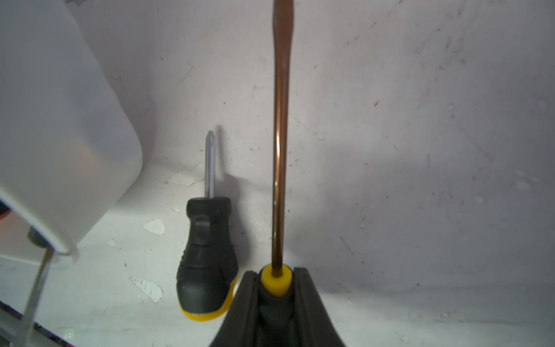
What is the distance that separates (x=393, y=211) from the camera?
106 mm

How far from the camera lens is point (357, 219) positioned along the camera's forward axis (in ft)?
0.36

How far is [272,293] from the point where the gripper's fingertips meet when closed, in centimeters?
2.0

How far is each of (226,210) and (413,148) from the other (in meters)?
0.11

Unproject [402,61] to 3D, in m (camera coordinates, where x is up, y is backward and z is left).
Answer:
(0.054, -0.102, -0.067)

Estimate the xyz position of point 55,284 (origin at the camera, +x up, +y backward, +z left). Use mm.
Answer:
(-92, -170, 192)

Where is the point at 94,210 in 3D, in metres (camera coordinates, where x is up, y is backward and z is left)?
(-0.018, -0.094, 0.088)

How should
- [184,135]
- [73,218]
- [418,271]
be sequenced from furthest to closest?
[184,135], [418,271], [73,218]

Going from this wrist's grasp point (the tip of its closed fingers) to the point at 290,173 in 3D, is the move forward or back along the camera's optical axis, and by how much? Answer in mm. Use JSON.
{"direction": "forward", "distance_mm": 22}

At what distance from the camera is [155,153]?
13.9 centimetres

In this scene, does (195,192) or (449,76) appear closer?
(449,76)

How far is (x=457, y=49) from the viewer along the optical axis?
0.10m

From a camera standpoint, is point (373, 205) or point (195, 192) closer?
point (373, 205)

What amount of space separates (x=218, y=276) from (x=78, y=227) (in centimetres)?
6.8

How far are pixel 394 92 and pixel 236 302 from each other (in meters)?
0.12

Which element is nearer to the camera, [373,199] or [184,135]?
[373,199]

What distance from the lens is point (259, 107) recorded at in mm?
120

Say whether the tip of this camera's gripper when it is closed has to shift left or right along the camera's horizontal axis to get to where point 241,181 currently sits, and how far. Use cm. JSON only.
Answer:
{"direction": "left", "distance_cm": 2.2}

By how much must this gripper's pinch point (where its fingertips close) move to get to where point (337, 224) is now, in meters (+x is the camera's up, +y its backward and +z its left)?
(0.022, -0.018, -0.036)

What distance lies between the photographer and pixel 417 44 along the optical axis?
0.329ft

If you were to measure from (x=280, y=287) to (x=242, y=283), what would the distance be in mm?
15

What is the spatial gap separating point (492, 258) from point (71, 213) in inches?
7.79

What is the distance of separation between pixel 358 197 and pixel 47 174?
13.9 centimetres

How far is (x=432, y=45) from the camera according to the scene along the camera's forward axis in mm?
99

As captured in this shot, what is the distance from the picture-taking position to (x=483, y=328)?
0.10 meters

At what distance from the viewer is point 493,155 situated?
0.313ft

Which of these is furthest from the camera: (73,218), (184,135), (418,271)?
(184,135)
